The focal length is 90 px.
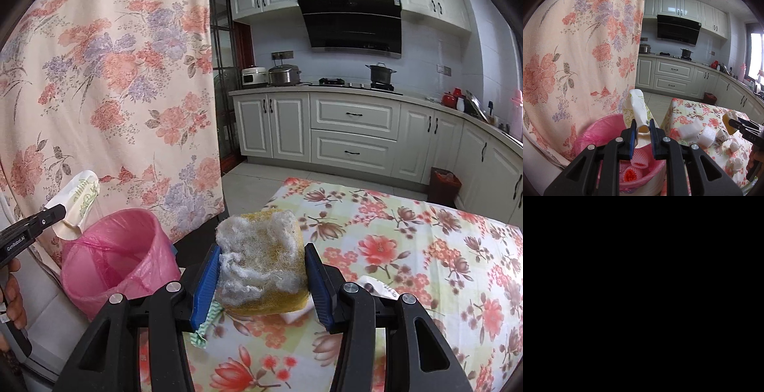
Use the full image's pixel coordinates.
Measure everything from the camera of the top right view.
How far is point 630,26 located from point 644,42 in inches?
71.69

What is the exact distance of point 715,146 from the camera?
10.35 inches

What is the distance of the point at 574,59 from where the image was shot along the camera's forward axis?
18.1 centimetres

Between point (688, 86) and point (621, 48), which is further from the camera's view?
point (688, 86)

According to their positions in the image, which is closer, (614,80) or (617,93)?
(614,80)

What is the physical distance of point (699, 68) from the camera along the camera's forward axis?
1.44 metres

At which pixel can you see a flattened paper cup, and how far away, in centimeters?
[639,111], 12.1 centimeters

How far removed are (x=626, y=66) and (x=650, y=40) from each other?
1862mm

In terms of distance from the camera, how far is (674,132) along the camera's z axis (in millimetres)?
349

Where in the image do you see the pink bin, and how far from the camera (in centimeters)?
[595, 132], 26.3 centimeters

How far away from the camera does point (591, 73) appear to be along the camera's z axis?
0.854 ft

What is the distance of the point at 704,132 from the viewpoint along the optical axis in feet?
0.92

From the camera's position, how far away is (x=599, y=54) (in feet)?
0.86

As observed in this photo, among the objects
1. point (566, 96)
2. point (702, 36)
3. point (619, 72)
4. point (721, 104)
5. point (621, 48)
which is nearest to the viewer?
point (566, 96)

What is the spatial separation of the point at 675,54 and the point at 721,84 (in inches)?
47.13

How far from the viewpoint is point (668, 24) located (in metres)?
1.40

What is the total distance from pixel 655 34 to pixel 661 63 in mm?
888

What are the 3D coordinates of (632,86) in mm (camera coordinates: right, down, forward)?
(-76, -90, 649)

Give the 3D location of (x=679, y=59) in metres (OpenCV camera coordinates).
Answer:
(0.655, -0.706, 1.466)
